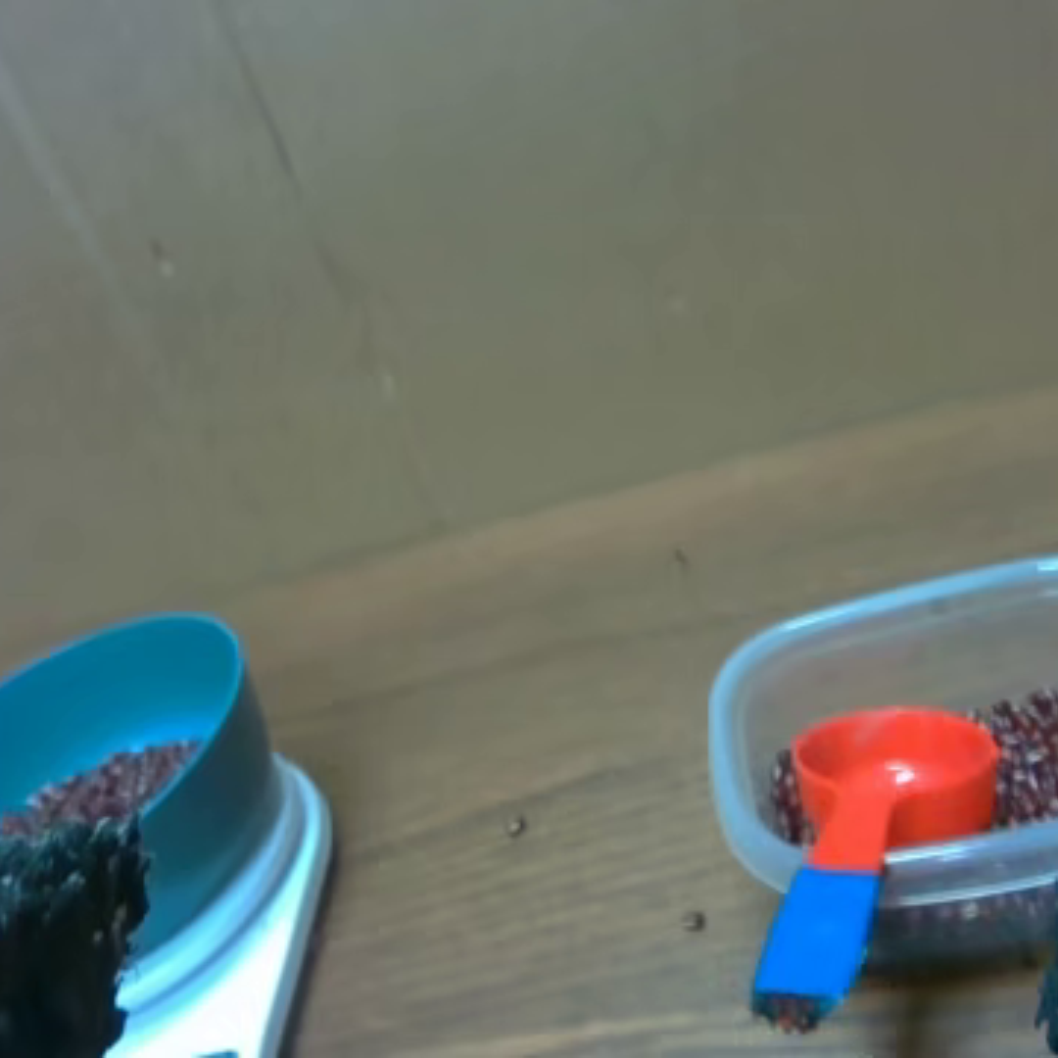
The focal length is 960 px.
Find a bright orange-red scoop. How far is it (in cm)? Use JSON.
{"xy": [897, 762], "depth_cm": 33.0}
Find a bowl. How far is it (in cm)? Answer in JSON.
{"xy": [133, 689], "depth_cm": 44.8}
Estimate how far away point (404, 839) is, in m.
0.42
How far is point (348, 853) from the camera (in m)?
0.43
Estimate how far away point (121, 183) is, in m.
0.55
